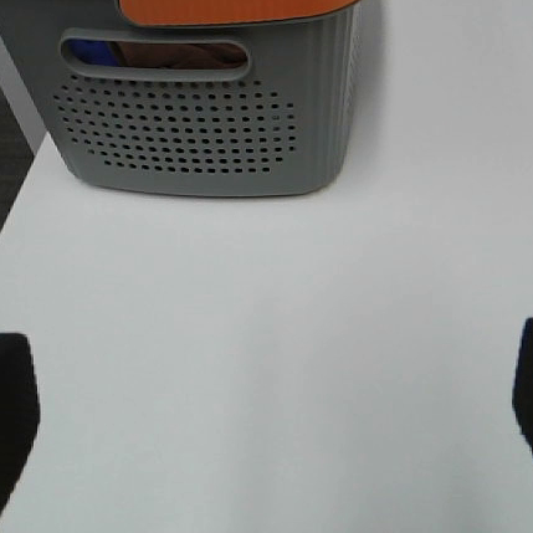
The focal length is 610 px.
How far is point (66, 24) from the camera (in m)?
0.37
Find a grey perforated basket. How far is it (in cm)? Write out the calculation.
Position in the image: (261, 128)
Edges: (16, 66), (354, 66)
Apparent span = 354 - 16 = 338 px
Real span ≈ 22.7 cm
Depth = focal length · real span / apparent span = 610 · 22.7 / 338 = 41.0 cm
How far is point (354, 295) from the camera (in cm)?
42.5
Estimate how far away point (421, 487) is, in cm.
33.9
